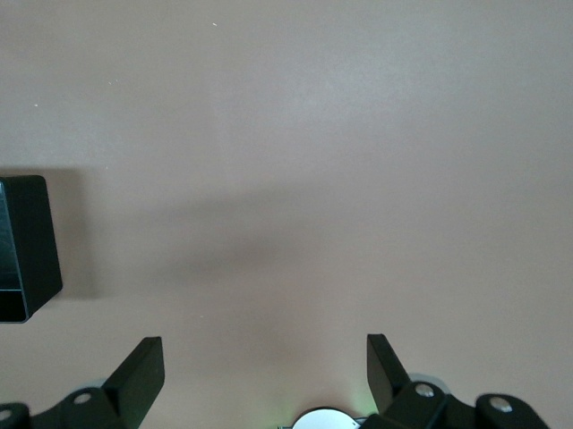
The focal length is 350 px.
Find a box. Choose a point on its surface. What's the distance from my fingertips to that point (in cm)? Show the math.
Where the fingertips would meet: at (265, 341), depth ≈ 16.4 cm
Box: at (27, 241), depth ≈ 55.3 cm
Forward = object depth − fingertip depth = 55.3 − 16.4 = 38.9 cm
Right of the fingertips ≈ -41.1 cm
Down from the fingertips ≈ -1.8 cm
Straight-line distance = √(forward² + right² + down²) = √(38.9² + (-41.1)² + (-1.8)²) = 56.6 cm
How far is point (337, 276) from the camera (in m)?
0.640
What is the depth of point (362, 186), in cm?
60.0
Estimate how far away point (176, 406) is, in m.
0.723
